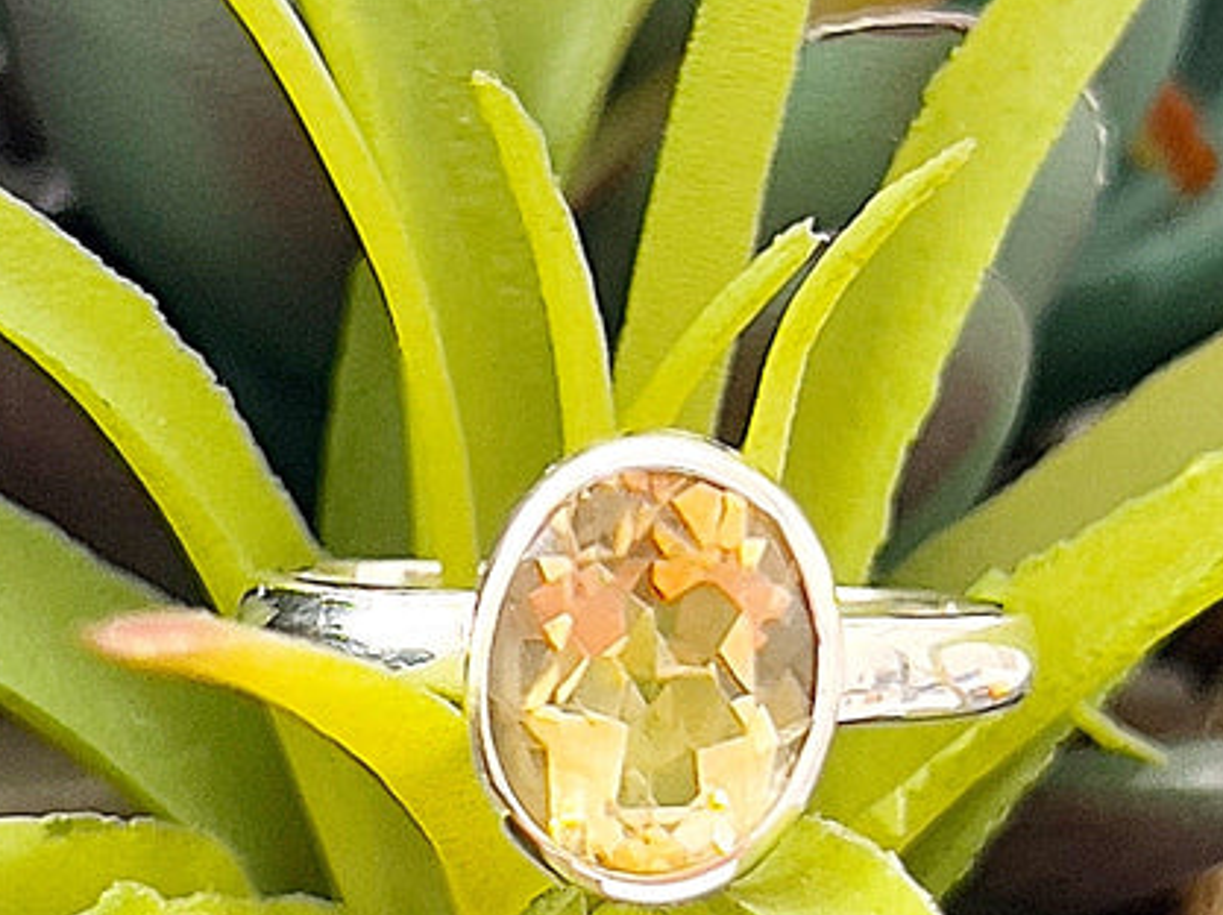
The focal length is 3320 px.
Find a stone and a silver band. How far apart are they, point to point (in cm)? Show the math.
Stone: at (652, 675), depth ≈ 8.5 cm
Silver band: at (875, 634), depth ≈ 8.7 cm
Gap across the image ≈ 0.6 cm
Depth gap = 8.7 - 8.5 = 0.2 cm
Total distance = sqrt(gap across the image^2 + depth gap^2) = sqrt(0.6^2 + 0.2^2) = 0.6 cm
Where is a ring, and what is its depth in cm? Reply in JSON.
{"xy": [658, 661], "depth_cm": 8.5}
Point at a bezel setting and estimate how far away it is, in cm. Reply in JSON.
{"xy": [808, 596], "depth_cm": 8.5}
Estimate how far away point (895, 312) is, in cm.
9.5
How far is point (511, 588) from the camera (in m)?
0.083
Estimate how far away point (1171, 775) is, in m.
0.097
